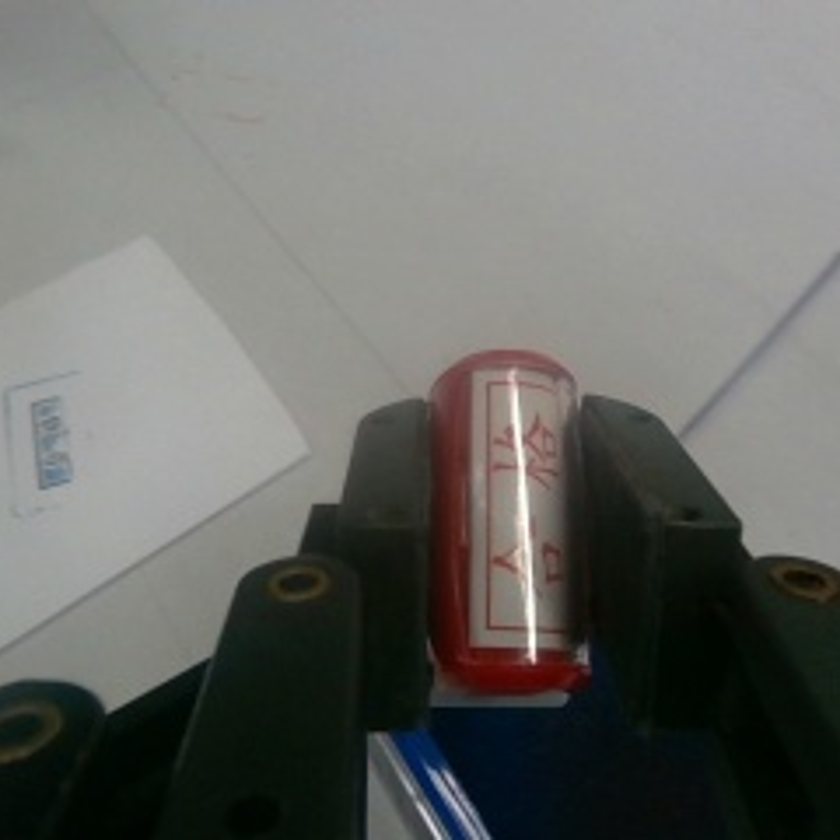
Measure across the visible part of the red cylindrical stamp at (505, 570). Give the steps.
Physical span ~ 4.0 cm
Edges: (498, 351), (510, 690)
Span in pixels = sqrt((510 - 498)**2 + (690 - 351)**2) = 339 px
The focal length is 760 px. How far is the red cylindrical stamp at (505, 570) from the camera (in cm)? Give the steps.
Distance = focal length * physical span / span in pixels = 760 * 4.0 / 339 = 9.0 cm
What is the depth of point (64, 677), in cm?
19.0
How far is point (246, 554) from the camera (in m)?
0.207
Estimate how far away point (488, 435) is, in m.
0.092
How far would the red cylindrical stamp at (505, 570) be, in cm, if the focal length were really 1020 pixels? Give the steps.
Distance = focal length * physical span / span in pixels = 1020 * 4.0 / 339 = 12.0 cm
